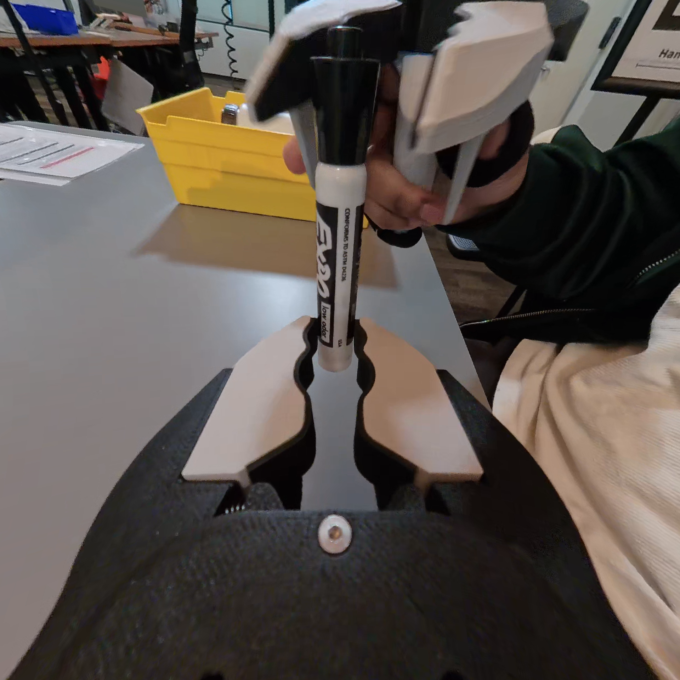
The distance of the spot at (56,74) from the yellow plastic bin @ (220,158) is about three hundred nine centimetres.
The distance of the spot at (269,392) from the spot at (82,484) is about sixteen centimetres.
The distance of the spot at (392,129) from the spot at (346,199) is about nine centimetres.
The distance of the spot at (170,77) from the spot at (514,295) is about three hundred eighty centimetres.
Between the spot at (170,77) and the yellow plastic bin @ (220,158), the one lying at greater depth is the spot at (170,77).
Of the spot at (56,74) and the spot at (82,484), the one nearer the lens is the spot at (82,484).
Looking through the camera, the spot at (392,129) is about fifteen centimetres away.
